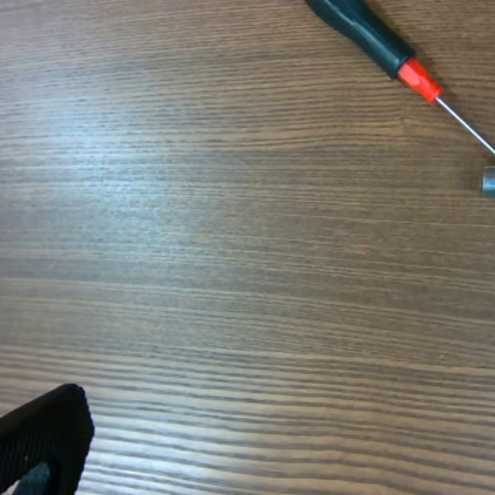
State which way the black-and-red screwdriver at (387, 43) must move sideways for it to be horizontally centred in the photo.
a. right
b. left
=> b. left
To move toward the black-and-red screwdriver at (387, 43), should the gripper go up or down in the image?
a. up
b. down
=> a. up
